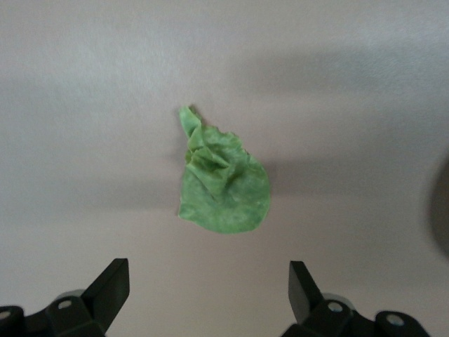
Q: Approach-axis distance from fingertips to the lettuce at (223,184), please. Use inches. A rough figure will do. Return JSON.
A: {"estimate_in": 4}
